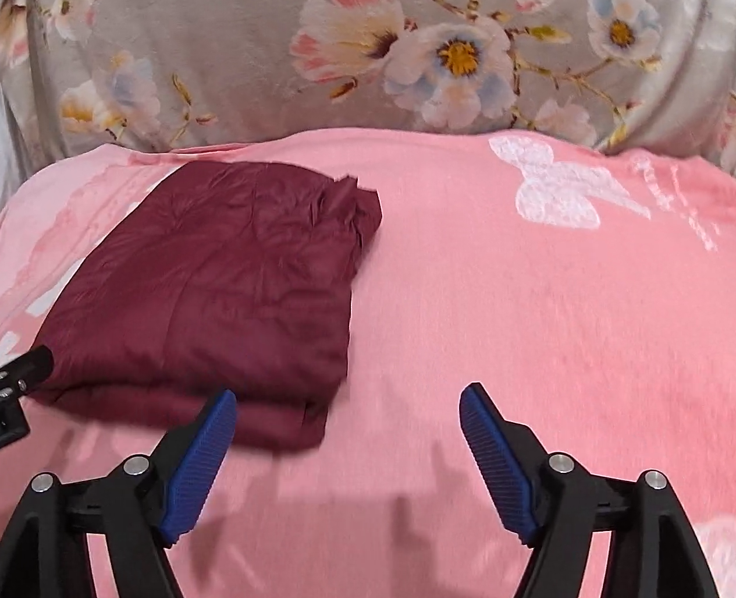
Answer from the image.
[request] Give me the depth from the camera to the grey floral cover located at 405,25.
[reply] 41.7 centimeters or so.
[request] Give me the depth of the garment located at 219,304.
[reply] 17.3 centimeters or so.
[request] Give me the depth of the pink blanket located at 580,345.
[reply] 21.8 centimeters or so.
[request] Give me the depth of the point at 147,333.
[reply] 16.2 centimeters or so.
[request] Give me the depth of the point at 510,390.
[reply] 19.7 centimeters or so.
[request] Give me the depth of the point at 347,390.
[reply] 20.8 centimeters or so.
